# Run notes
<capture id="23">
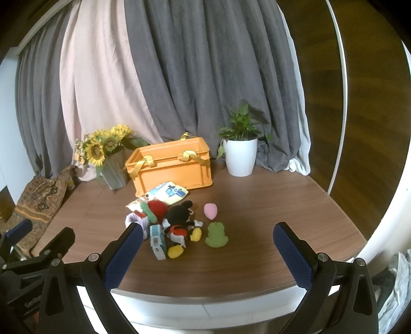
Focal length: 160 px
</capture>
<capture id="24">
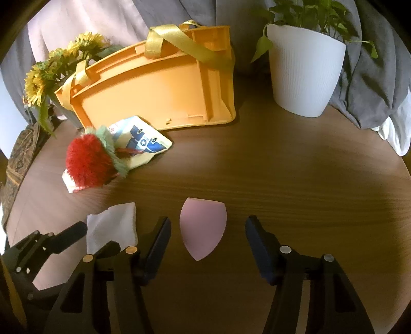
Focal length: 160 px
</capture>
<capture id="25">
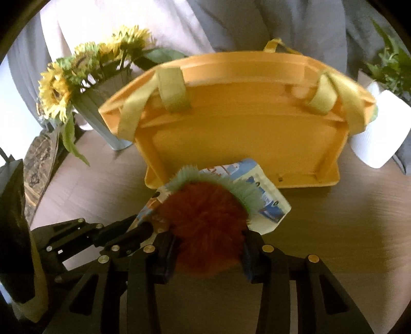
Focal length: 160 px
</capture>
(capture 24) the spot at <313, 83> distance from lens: 16.8 cm
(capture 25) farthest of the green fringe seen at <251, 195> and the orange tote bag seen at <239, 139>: the orange tote bag
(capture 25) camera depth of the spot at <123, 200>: 23.0 cm
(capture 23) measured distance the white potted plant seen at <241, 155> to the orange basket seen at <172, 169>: 25.4 cm
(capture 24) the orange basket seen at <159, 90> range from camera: 17.8 cm
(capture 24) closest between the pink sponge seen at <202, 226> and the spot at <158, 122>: the pink sponge seen at <202, 226>
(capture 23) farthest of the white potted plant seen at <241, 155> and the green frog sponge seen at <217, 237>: the white potted plant
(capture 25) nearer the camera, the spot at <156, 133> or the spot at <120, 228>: the spot at <120, 228>
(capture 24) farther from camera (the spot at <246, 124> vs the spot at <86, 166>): the spot at <246, 124>
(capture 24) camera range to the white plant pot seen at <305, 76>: 16.5 cm
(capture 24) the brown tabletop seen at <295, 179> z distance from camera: 15.8 cm
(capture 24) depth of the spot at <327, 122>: 21.5 cm
